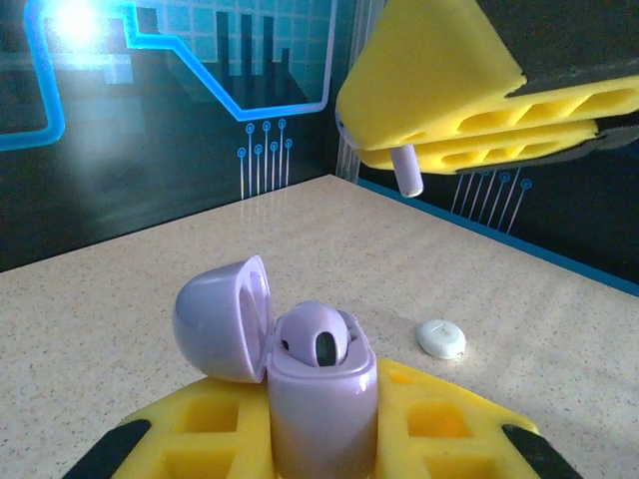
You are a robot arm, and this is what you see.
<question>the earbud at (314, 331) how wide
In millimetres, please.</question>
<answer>13 millimetres</answer>
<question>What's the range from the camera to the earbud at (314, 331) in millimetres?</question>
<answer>67 millimetres</answer>
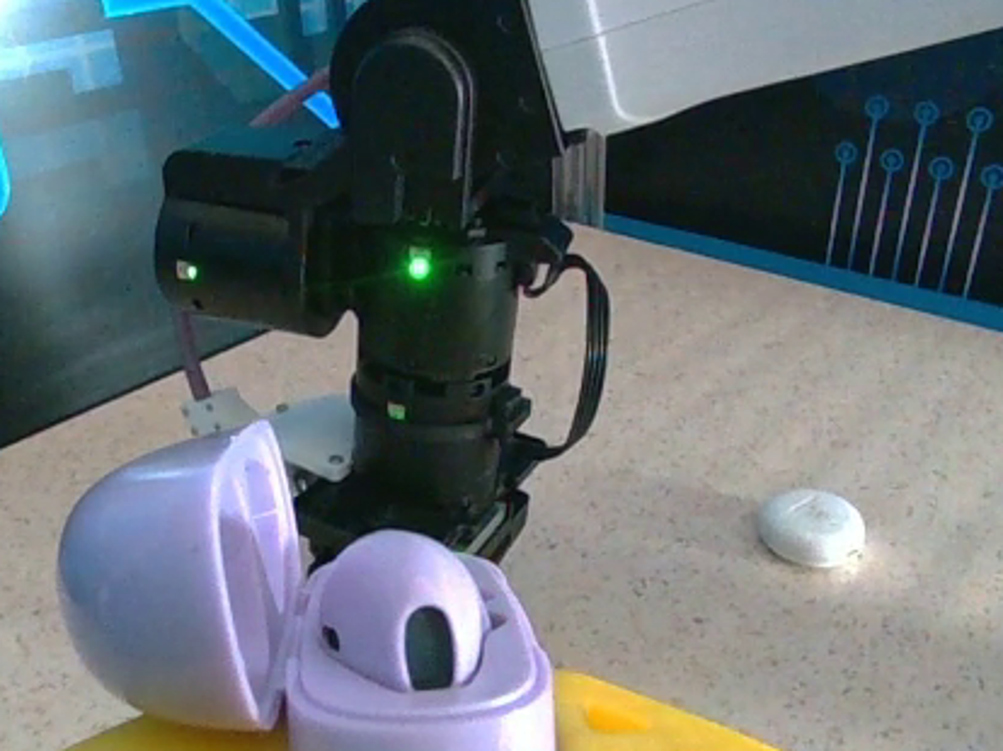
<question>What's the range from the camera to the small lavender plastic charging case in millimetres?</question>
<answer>63 millimetres</answer>
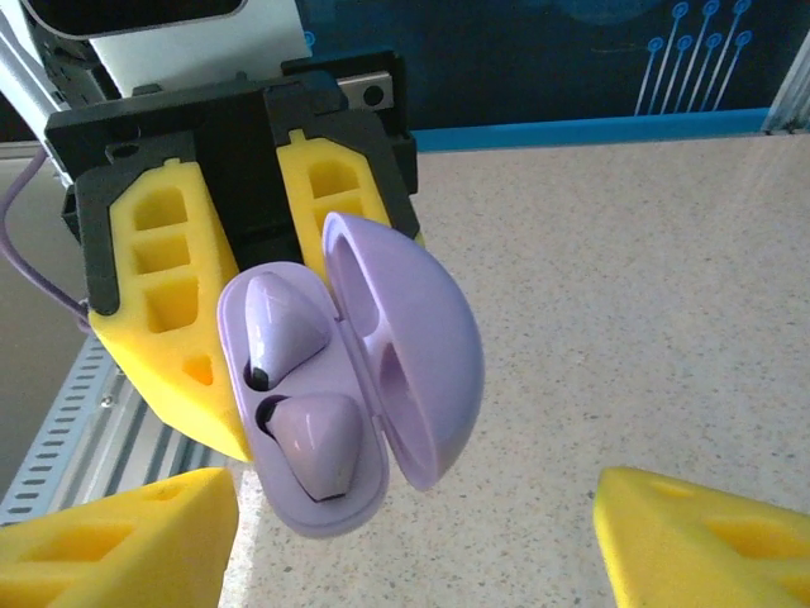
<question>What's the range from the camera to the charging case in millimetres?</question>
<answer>70 millimetres</answer>
